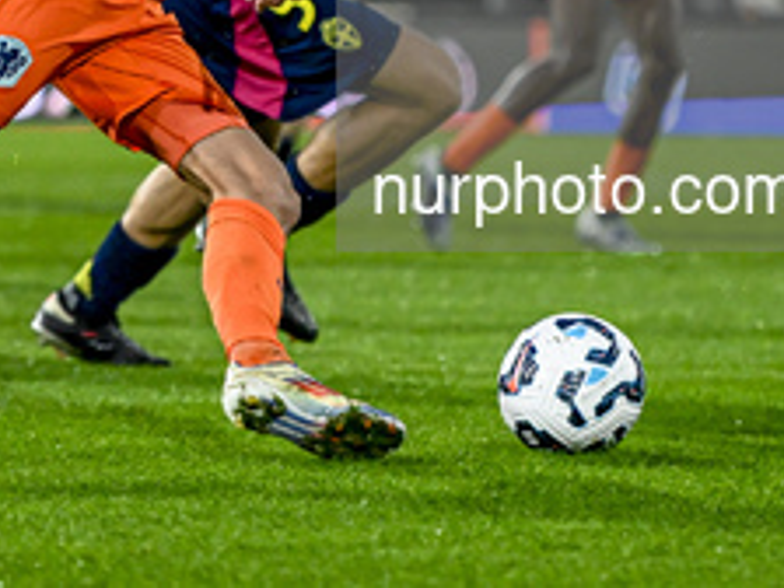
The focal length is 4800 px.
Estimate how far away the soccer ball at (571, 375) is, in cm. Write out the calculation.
Edge pixels: (496, 382), (646, 382)
Real size ≈ 30.1 cm
Size in pixels = 646 − 496 = 150 px
Depth = focal length × real size ÷ size in pixels = 4800 × 30.1 ÷ 150 = 963.2 cm
